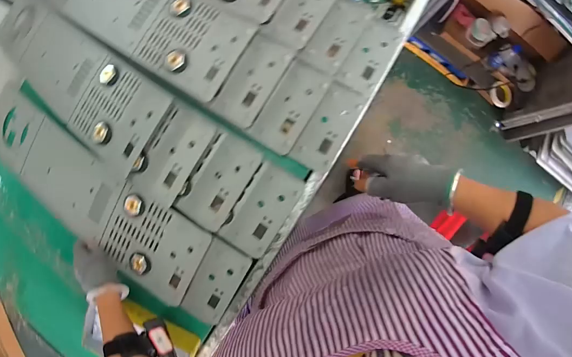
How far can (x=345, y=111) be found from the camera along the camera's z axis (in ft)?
1.667

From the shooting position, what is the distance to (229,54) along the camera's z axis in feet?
1.516

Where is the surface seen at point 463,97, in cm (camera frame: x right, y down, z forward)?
(78.8, -34.7, 129.7)

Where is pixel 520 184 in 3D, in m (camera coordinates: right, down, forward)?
(1.170, 0.062, 1.372)

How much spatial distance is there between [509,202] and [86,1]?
75.9cm

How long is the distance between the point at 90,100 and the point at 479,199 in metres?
0.581

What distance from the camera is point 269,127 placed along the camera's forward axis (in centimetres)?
49.6

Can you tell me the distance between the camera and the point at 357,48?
504mm

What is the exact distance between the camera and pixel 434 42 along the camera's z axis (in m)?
1.207

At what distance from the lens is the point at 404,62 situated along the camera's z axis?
4.200 ft

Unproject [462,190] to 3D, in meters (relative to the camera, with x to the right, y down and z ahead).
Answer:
(0.196, 0.018, 0.335)

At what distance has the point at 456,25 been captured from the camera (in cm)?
113.8

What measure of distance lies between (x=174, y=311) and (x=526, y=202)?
0.555 m

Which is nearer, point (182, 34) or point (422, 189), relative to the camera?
point (422, 189)

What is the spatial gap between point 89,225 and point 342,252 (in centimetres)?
42.0

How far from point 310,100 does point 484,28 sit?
3.206 feet

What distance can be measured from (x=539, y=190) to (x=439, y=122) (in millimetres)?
735

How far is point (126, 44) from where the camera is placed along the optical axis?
18.81 inches

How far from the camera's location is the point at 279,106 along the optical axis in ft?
1.659
